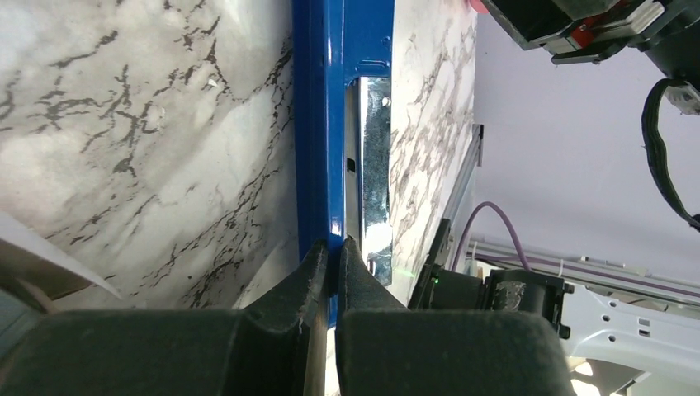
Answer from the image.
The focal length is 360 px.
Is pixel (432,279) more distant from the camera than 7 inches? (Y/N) Y
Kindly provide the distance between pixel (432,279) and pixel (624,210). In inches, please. 15.9 inches
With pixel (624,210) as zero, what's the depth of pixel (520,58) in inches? -3.6 inches
